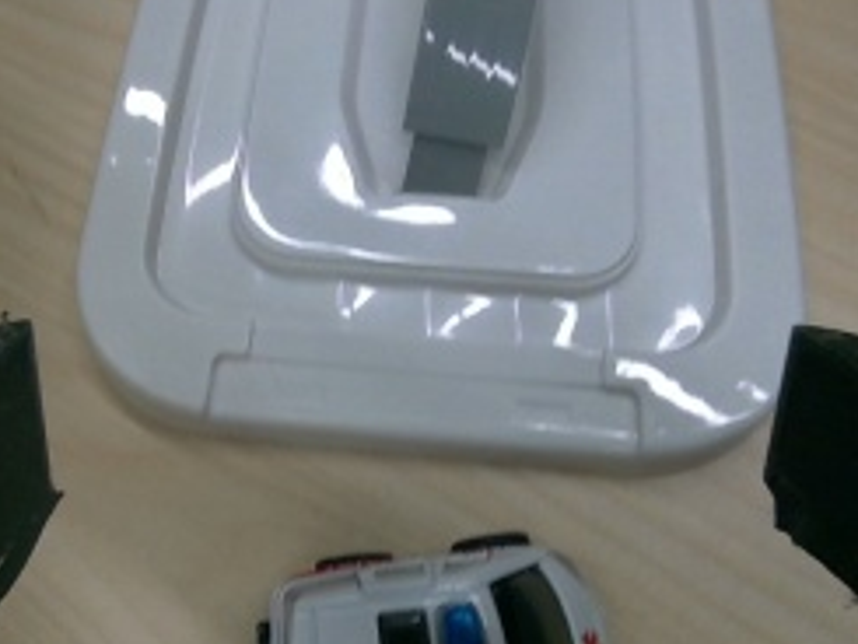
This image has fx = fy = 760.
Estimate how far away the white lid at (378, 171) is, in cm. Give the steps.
Real span ≈ 17.0 cm
Opposite edges: (99, 171), (789, 171)
Span in the image = 789 − 99 = 690 px
Depth = focal length × real span / span in the image = 760 × 17.0 / 690 = 18.7 cm
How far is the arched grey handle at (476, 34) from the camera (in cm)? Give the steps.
Real span ≈ 2.4 cm
Opposite edges: (423, 26), (526, 43)
Span in the image = √((526 − 423)² + (43 − 26)²) = 104 px
Depth = focal length × real span / span in the image = 760 × 2.4 / 104 = 17.5 cm
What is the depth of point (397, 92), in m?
0.199
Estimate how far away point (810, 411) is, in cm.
8.0
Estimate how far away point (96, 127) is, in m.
0.209
